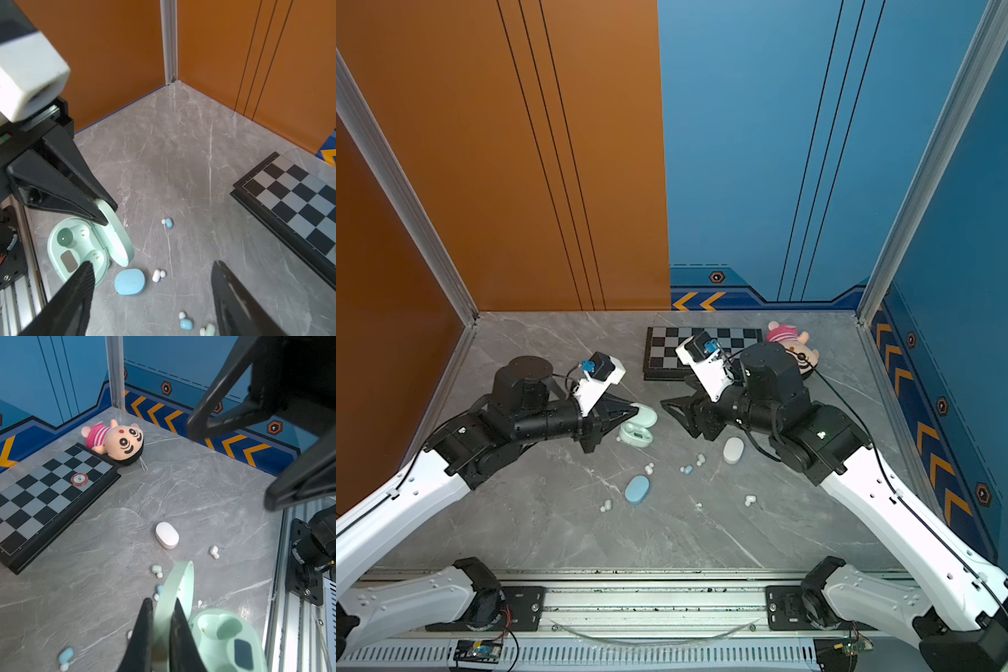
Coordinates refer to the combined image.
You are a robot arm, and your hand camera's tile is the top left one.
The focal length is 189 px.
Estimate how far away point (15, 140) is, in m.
0.136
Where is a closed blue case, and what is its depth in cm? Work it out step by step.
Position in the image: (129, 281)
Endpoints: (114, 284), (146, 280)
Size in the image = √((146 − 114)² + (284 − 280)²) = 32 px
Real size ≈ 6.2 cm
Distance = focal length × real size ÷ size in the image = 189 × 6.2 ÷ 32 = 36.6 cm
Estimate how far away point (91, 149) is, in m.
0.636
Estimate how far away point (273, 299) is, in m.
0.340
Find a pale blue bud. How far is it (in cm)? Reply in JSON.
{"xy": [168, 223], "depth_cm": 43.6}
